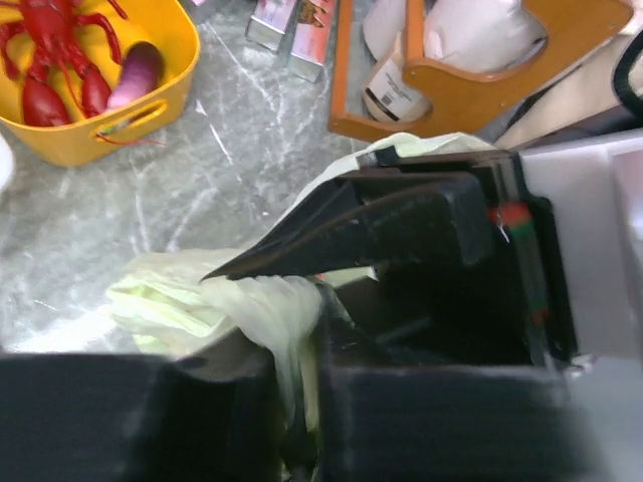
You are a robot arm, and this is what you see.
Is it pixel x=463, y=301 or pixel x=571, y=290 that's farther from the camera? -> pixel x=463, y=301
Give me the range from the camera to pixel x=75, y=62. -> roughly 16.7 in
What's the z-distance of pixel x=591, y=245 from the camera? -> roughly 3.9 in
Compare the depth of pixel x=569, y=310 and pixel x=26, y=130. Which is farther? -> pixel x=26, y=130
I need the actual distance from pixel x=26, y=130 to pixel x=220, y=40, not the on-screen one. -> roughly 11.9 in
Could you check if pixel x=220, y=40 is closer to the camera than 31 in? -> yes
